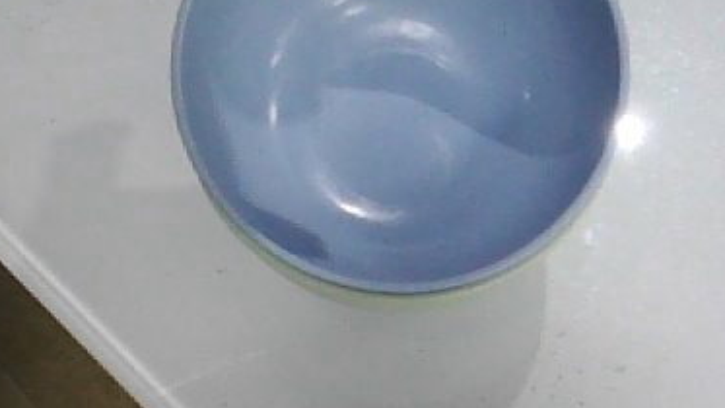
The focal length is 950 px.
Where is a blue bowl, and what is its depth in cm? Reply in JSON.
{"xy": [397, 63], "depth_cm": 33.9}
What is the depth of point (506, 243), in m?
0.301
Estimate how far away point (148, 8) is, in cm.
38.2
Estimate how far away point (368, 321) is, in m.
0.338
